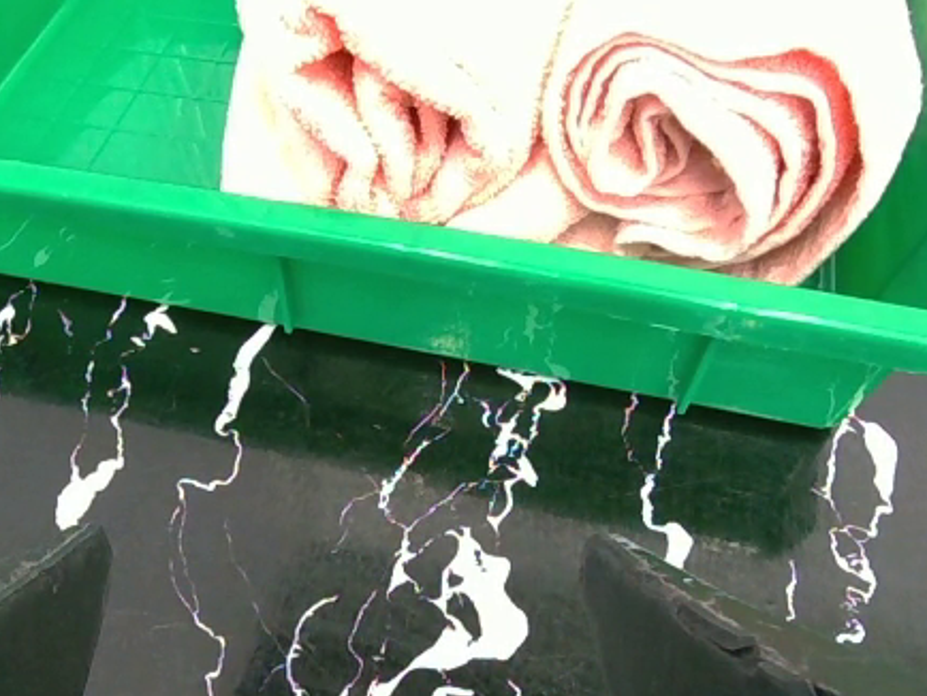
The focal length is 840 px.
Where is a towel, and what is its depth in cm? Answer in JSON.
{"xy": [733, 90], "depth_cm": 21.0}
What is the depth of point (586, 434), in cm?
25.7
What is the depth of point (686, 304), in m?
0.205
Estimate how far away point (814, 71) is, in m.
0.205
